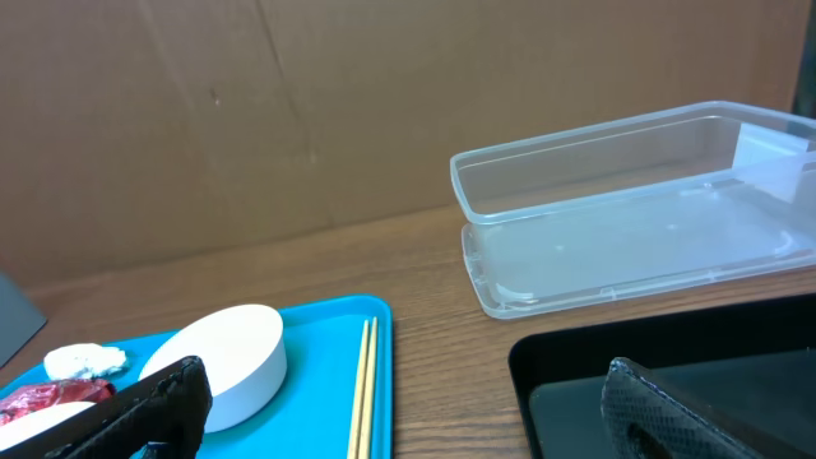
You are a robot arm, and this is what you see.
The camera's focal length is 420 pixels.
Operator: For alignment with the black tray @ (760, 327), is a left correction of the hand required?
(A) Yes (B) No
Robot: B
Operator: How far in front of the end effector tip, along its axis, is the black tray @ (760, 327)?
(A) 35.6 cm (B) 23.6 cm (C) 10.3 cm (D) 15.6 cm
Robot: D
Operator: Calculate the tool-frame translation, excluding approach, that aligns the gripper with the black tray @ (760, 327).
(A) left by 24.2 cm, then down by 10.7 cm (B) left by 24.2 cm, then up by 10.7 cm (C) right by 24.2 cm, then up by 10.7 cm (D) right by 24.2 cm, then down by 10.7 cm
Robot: D
